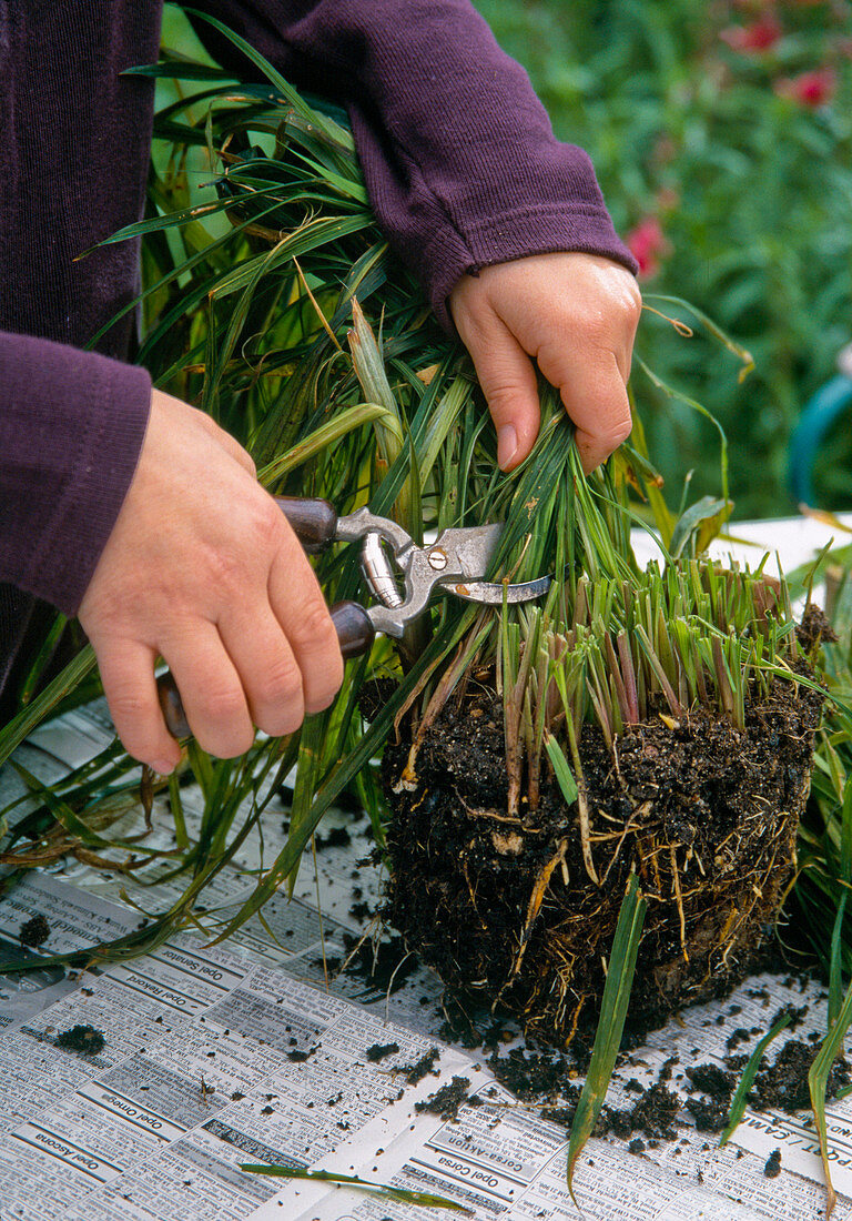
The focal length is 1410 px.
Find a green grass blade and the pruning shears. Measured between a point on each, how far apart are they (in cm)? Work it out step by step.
Green grass blade: at (609, 1022), depth ≈ 61.4 cm
Pruning shears: at (385, 576), depth ≈ 62.5 cm
Offset in the image plane ≈ 21.8 cm
Depth offset = 62.5 - 61.4 = 1.1 cm
Straight-line distance = √(offset in the image plane² + depth offset²) = √(21.8² + 1.1²) = 21.8 cm
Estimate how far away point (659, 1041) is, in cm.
68.2
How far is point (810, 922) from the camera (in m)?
0.73
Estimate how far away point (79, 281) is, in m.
0.70
